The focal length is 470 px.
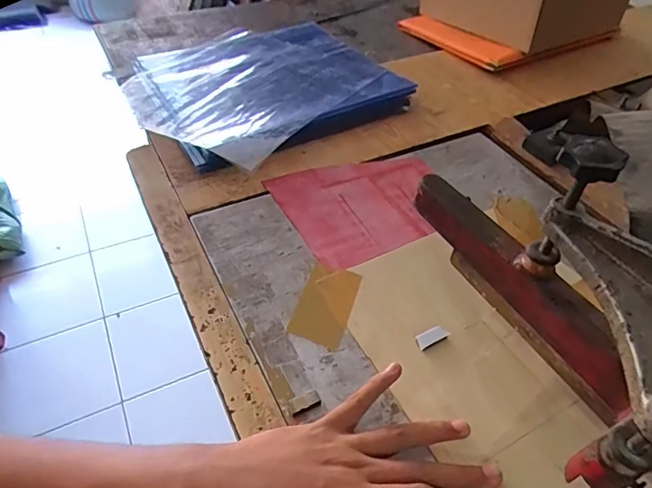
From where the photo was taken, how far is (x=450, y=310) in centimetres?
41.5

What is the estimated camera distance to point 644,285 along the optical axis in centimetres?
26.7

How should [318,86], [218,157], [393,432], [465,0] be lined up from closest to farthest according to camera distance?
[393,432] → [218,157] → [318,86] → [465,0]

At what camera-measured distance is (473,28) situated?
0.84 meters

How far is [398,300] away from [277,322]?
110mm

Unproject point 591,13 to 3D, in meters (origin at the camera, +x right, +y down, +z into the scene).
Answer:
(0.455, -0.394, 0.801)

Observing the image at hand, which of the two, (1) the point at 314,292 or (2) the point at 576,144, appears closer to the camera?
(2) the point at 576,144

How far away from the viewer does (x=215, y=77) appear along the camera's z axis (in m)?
0.68

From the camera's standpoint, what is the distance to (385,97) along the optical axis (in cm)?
63.0

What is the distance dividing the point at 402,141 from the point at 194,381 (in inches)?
39.32

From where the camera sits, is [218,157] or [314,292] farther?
[218,157]

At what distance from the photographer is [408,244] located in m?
0.48

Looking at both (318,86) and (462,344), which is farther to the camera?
(318,86)

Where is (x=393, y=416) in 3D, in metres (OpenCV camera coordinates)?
(0.051, 0.130, 0.353)

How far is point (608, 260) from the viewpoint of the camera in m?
0.28

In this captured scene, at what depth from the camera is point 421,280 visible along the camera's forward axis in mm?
438

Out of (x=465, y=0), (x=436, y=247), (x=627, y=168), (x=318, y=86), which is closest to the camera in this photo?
(x=627, y=168)

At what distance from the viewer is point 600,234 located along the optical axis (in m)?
0.28

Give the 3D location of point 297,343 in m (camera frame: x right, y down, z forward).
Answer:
(-0.023, 0.084, 0.393)

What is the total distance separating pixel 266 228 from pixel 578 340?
0.30m

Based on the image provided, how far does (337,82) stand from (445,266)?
14.21 inches

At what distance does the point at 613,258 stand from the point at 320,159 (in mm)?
384
